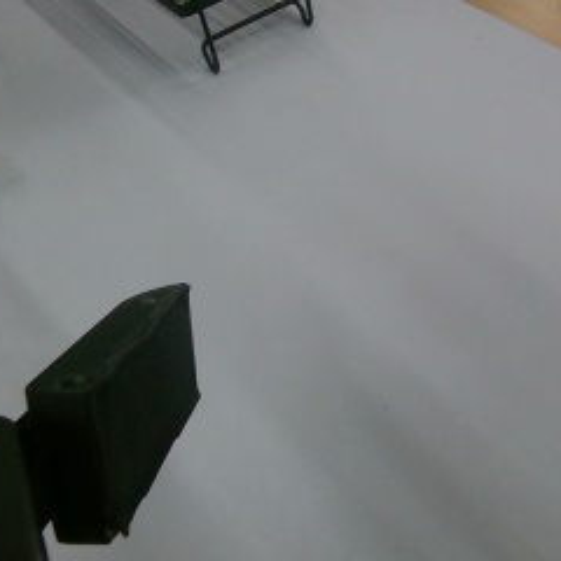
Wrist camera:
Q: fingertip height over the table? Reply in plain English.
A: The tips are 65 mm up.
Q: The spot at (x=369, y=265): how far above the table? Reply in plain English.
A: Its height is 0 mm.
